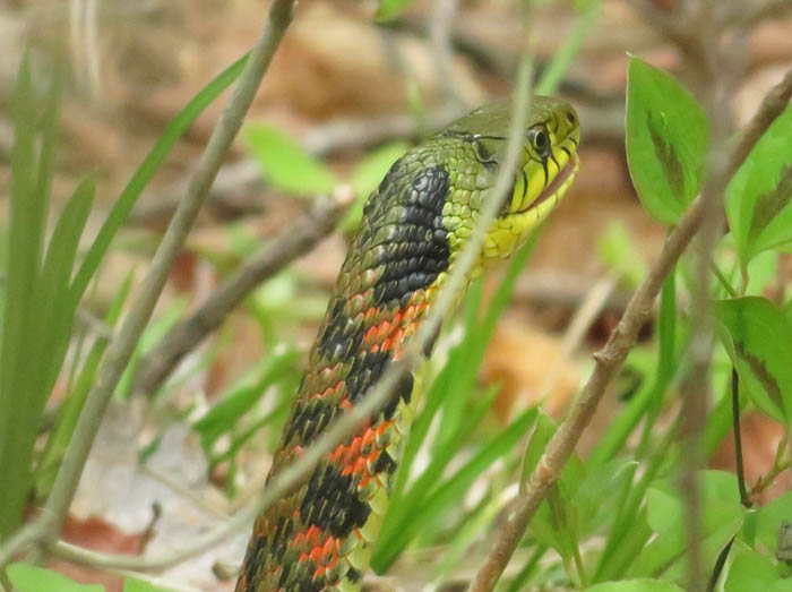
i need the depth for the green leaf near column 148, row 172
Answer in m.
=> 0.294 m
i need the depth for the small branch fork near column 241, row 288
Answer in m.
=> 0.386 m
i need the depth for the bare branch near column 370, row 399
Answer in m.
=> 0.231 m
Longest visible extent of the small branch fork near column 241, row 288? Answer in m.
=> 0.070 m
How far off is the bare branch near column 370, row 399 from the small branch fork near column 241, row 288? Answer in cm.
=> 16.0 cm
